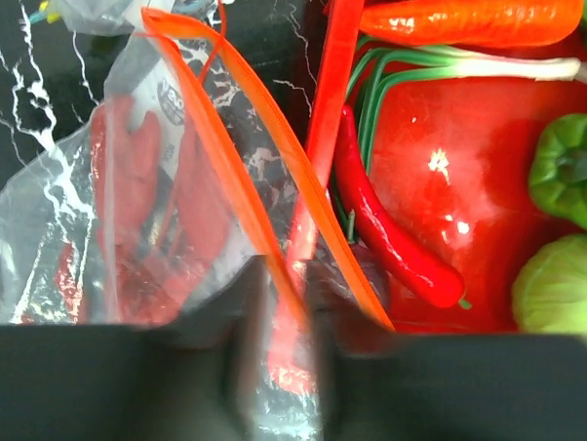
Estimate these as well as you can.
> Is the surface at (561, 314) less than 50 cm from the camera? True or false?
true
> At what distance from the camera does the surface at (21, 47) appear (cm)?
The surface at (21, 47) sits about 22.8 cm away.
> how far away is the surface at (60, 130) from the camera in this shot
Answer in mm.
It's 239 mm away.
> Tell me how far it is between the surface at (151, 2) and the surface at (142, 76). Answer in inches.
About 1.5 in.
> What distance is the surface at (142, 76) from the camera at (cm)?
Around 20.8 cm.
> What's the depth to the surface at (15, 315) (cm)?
Its depth is about 25.7 cm.
